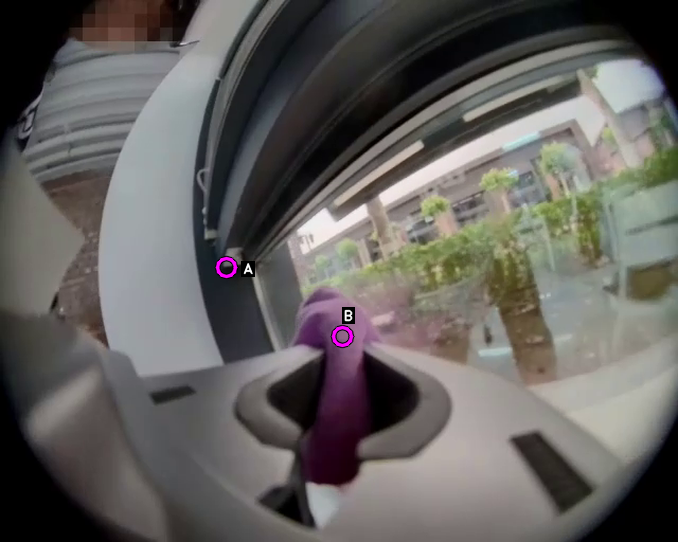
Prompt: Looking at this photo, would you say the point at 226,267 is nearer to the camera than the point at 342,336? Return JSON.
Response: {"result": false}

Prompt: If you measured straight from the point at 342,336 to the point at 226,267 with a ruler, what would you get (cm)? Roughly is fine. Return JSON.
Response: {"result_cm": 33}

